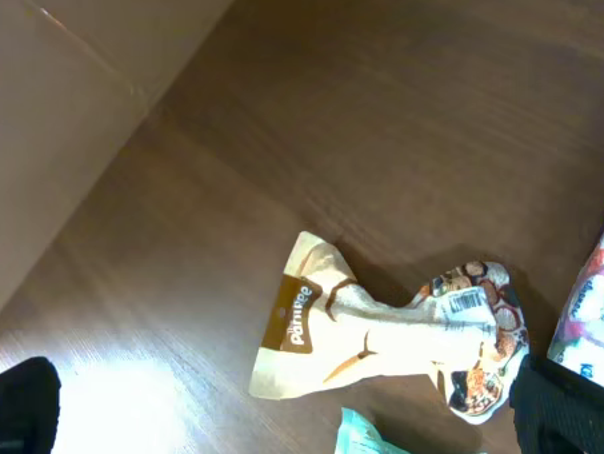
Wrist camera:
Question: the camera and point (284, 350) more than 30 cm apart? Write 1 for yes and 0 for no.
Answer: 1

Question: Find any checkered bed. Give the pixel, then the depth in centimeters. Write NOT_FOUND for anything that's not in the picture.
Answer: NOT_FOUND

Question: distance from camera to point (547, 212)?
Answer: Somewhere near 36.9 cm.

